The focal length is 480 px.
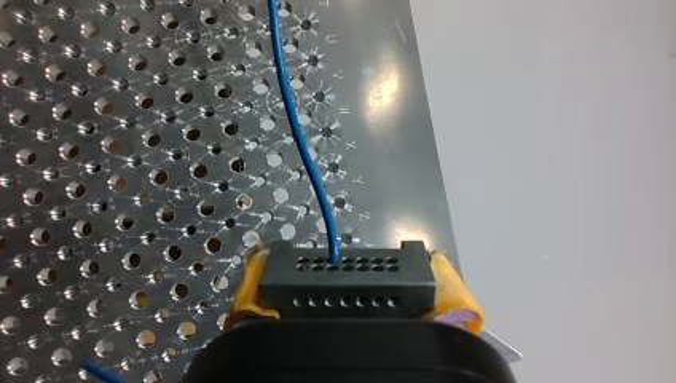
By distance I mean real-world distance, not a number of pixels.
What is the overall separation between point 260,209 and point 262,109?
54 mm

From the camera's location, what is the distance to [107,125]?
0.245m

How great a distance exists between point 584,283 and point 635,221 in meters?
0.052

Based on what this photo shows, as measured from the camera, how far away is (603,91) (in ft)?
0.982

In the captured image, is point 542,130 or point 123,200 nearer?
point 123,200

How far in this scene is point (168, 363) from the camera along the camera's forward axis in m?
0.244

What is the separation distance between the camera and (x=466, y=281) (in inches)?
11.02

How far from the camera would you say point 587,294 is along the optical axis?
0.957 feet

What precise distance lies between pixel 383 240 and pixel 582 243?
12.6cm

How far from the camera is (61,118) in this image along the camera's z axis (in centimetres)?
24.2

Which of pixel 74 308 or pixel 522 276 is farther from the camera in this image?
pixel 522 276

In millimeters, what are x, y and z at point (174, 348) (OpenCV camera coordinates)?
(-84, 73, 245)

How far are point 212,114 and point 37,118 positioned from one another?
0.085 meters

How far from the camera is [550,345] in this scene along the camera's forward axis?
0.944 ft

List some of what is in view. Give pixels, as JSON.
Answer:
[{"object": "connector", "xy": [346, 281]}]

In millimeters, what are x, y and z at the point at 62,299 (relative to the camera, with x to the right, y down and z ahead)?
(-137, 46, 238)

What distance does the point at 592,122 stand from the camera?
0.297 meters
